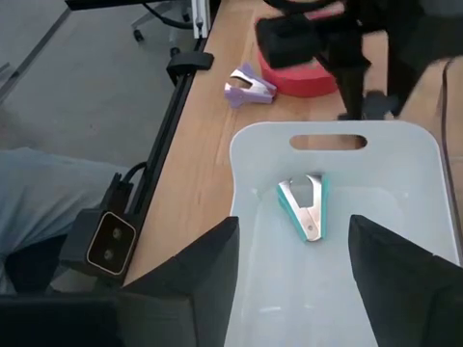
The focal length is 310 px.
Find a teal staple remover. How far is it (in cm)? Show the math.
Pixel: (307, 217)
Edge pixels: (284, 208), (325, 208)
Size in pixels = 325 - 284 = 41 px
True size: about 3.4 cm
Depth = focal length * true size / size in pixels = 310 * 3.4 / 41 = 25.7 cm
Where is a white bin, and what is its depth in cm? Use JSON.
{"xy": [299, 308], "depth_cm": 23.1}
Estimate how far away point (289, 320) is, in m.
0.23
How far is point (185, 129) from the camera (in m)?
0.35
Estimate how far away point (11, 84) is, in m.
1.80
